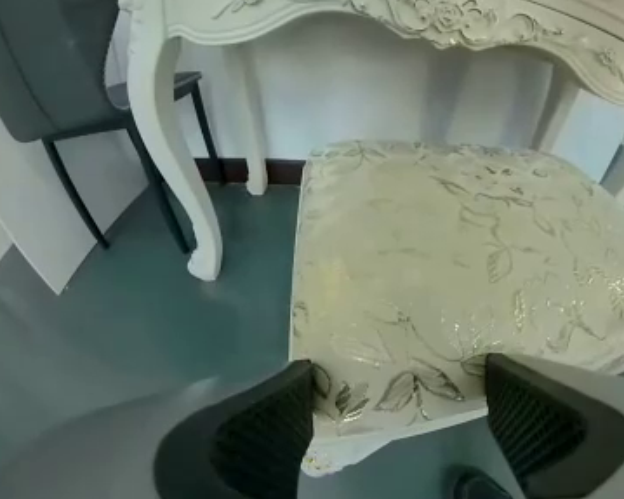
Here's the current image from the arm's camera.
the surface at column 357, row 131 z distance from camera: 0.78 meters.
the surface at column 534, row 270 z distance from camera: 0.10 meters.
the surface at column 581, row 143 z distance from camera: 0.56 meters.
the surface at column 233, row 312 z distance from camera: 0.62 meters.
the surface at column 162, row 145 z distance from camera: 0.44 meters.
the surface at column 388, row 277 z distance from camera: 0.11 meters.
